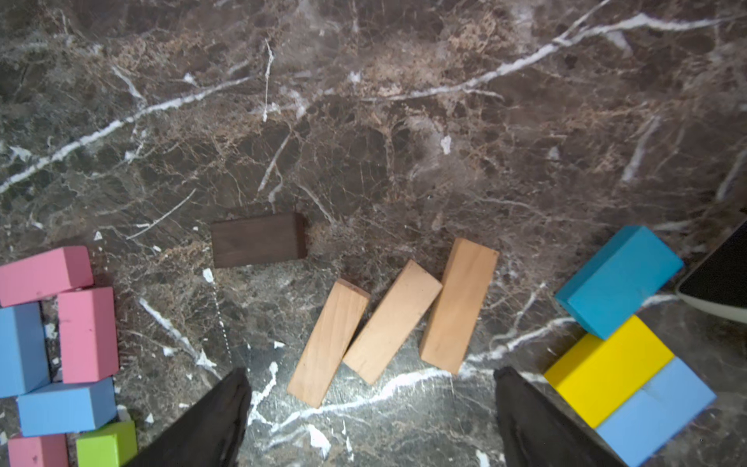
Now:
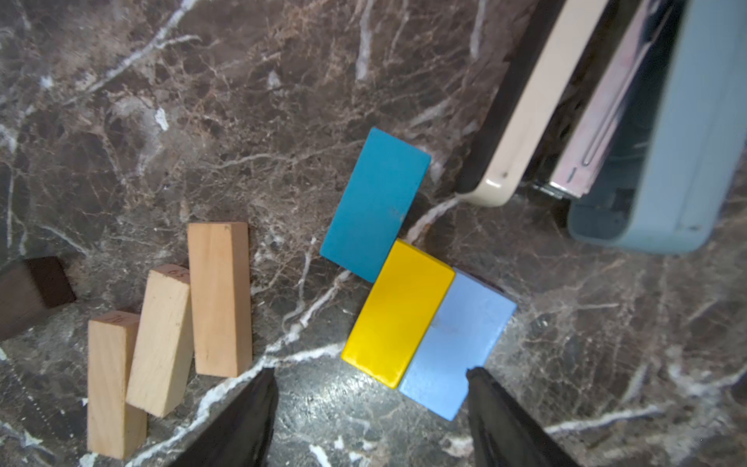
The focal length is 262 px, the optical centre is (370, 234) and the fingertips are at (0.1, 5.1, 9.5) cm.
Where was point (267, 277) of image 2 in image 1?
[491, 299]
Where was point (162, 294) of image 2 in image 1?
[415, 284]
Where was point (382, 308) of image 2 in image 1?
[606, 361]
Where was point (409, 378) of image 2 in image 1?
[609, 424]
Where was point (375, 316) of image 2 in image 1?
[598, 365]
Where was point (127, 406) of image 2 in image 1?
[341, 365]
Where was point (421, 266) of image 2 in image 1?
[648, 341]
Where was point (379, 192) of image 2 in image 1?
[634, 274]
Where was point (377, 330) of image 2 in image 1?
[595, 377]
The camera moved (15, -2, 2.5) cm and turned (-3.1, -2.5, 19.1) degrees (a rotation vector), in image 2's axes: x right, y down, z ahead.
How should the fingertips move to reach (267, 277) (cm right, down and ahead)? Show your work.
Match in image 1: (491, 299)
Lens distortion: small
Corrected for the turn = (491, 299) rotated by (3.1, 2.5, -19.1) degrees = (517, 240)
Shift in x = 517 - 267 = 250 px
Pixels from centre = 517 - 370 = 147 px
Depth = (focal length * move right - pixels from centre * move ahead) / shift = (262 * 15 - 147 * 2.5) / 250 = (3930 - 367.5) / 250 = 3562.5 / 250 = 14.2 cm
Right of the camera = (x - centre x) * depth / focal length = (267 - 370) * 14.2 / 262 = -5.6 cm
Down from the camera = (y - centre y) * depth / focal length = (277 - 234) * 14.2 / 262 = 2.3 cm
From the fingertips = (right, down, depth) - fingertips = (-5.6, 2.3, 14.2) - (0.1, 5.1, 9.5) = (-5.7, -2.8, 4.7) cm
Between the fingers? no
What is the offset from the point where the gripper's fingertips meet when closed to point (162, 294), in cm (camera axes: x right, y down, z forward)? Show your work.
Match in image 1: (415, 284)
Lens distortion: small
Corrected for the turn = (415, 284) rotated by (3.1, 2.5, -19.1) degrees = (438, 251)
Shift in x = 438 - 162 = 276 px
Pixels from centre = 438 - 370 = 68 px
Depth = (focal length * move right - pixels from centre * move ahead) / shift = (262 * 15 - 68 * 2.5) / 276 = (3930 - 170) / 276 = 3760 / 276 = 13.6 cm
Right of the camera ~ -10.9 cm
Down from the camera ~ 2.9 cm
From the fingertips = (right, down, depth) - fingertips = (-10.9, 2.9, 13.6) - (0.1, 5.1, 9.5) = (-11.0, -2.2, 4.1) cm
Between the fingers? no
